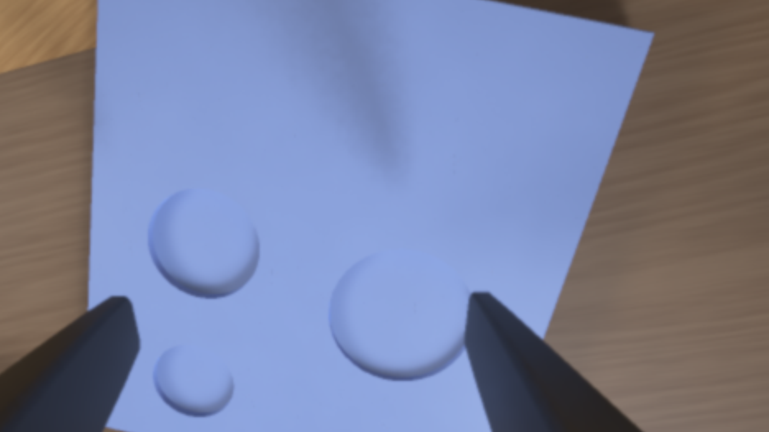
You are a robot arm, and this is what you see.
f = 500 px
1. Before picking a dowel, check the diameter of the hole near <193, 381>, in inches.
1.3 in
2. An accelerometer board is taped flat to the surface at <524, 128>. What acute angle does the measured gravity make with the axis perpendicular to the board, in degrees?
0°
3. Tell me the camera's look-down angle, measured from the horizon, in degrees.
76°
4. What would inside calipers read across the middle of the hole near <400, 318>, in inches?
2.1 in
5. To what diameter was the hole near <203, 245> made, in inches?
1.7 in
